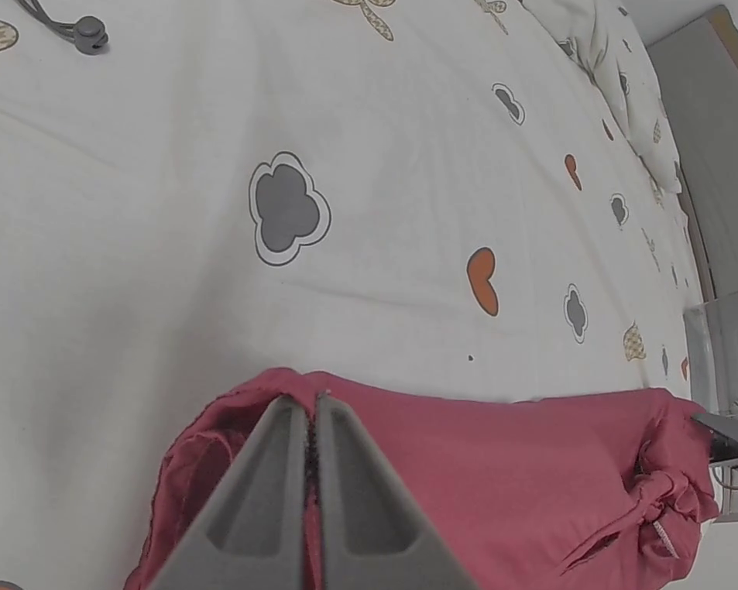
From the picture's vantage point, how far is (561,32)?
53.7 cm

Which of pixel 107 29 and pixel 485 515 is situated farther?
pixel 485 515

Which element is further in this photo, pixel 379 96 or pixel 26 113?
pixel 379 96

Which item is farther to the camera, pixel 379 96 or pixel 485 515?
pixel 379 96

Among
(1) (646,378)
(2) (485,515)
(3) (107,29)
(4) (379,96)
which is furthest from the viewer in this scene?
(1) (646,378)

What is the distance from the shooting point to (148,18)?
0.421 ft

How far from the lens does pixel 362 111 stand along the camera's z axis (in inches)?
8.14

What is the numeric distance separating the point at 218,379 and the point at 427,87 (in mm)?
230

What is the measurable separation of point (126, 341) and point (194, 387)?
0.091ft

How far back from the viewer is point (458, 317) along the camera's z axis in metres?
0.230

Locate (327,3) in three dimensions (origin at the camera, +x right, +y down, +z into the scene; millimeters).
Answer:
(-21, -178, 205)

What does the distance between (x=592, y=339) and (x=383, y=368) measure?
0.255m

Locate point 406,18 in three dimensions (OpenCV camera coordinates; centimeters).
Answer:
(3.6, -20.7, 26.1)

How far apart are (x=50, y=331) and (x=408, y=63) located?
0.260 m

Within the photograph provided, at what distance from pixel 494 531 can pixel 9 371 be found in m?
0.207

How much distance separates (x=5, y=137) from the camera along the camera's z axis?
3.61 inches

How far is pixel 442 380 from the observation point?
0.214 metres

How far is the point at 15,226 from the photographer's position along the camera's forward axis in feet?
0.311

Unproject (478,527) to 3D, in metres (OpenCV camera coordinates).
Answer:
(0.052, 0.107, 0.178)

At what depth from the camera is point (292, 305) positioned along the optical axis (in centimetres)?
16.2

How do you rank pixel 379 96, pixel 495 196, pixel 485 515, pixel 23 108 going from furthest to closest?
pixel 495 196
pixel 379 96
pixel 485 515
pixel 23 108

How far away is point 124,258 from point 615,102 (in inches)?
31.68

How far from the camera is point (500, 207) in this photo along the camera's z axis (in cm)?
28.5
